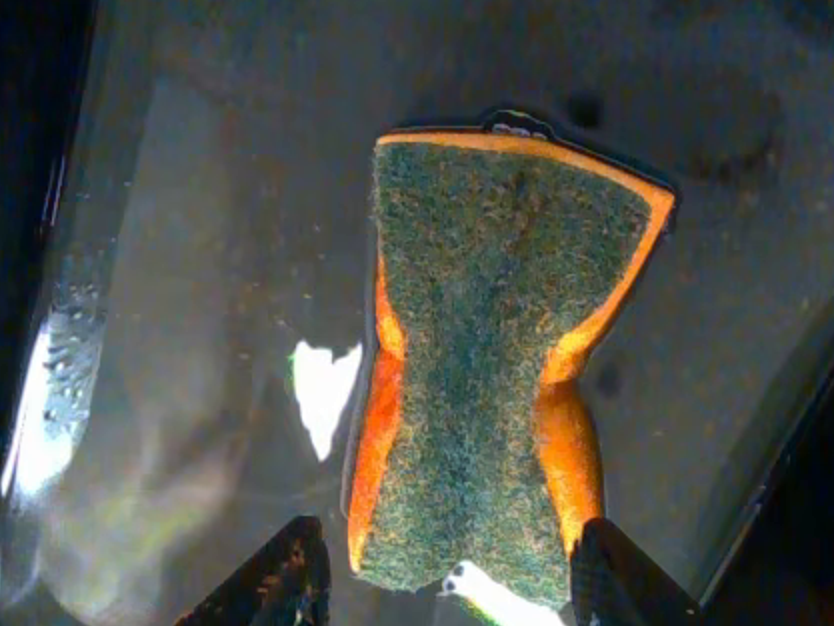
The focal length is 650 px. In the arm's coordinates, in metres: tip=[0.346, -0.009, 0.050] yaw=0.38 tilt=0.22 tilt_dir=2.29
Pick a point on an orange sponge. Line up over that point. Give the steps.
Orange sponge: at (485, 353)
Spot straight below the gripper: (455, 466)
Offset right in the picture ~ 0.005 m
Offset up in the picture ~ 0.023 m
Picture right, in the arm's axes = (cos(yaw), sin(yaw)) = (cos(0.38), sin(0.38)) = (0.929, 0.371)
Picture up, in the arm's axes = (-sin(yaw), cos(yaw)) = (-0.371, 0.929)
Move = offset right * picture right + offset up * picture up = 0.005 * (0.929, 0.371) + 0.023 * (-0.371, 0.929) = (-0.004, 0.023) m
Target = tip + move = (0.346, -0.009) + (-0.004, 0.023) = (0.342, 0.014) m
Length of the move = sqrt((-0.004)**2 + 0.023**2) = 0.023 m
Lined up to begin with (within 0.02 m)? 0.023 >= 0.02, so no
